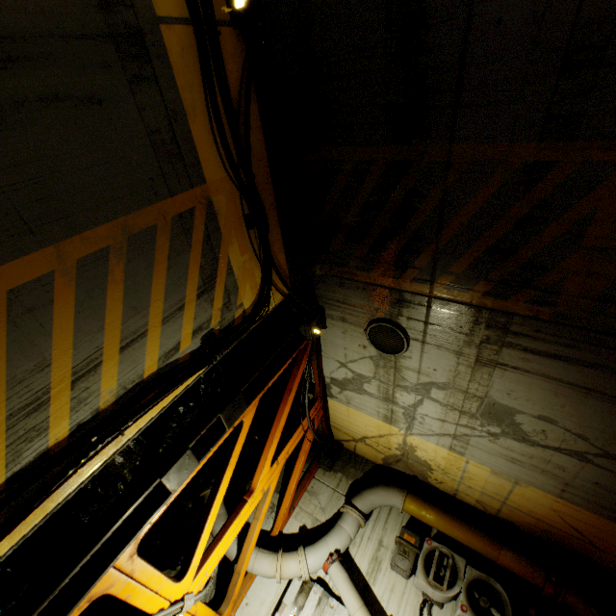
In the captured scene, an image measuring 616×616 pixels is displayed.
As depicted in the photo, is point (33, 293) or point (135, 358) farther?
point (135, 358)

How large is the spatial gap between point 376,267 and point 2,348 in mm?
4414

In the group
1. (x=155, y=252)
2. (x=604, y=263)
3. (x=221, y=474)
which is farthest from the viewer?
(x=221, y=474)

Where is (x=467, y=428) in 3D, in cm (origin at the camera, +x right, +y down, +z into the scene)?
(307, 233, 593)

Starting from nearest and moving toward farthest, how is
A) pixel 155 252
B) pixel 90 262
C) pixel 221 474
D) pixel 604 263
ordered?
pixel 90 262, pixel 155 252, pixel 604 263, pixel 221 474

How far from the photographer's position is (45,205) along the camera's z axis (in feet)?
7.49

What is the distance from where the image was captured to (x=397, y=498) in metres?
7.36

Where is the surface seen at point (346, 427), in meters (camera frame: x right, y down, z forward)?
(1.06, 3.27, 8.41)

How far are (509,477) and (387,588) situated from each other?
11.6ft

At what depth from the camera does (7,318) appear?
2.25 metres

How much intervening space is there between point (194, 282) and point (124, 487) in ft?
14.4

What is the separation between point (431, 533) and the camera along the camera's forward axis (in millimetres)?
7242

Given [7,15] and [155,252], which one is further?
[155,252]

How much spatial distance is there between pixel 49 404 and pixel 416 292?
4610mm

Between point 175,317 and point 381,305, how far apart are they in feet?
11.0

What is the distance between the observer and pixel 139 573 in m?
3.97

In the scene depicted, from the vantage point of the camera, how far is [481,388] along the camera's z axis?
5.21 metres

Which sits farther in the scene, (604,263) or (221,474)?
(221,474)

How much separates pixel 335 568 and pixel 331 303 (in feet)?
18.3

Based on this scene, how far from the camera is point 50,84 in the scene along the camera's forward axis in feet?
7.05

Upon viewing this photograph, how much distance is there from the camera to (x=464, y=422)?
588 centimetres

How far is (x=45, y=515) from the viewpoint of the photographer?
2.81 m

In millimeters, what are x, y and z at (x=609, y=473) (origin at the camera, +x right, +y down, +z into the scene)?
(4699, 2571, 4797)
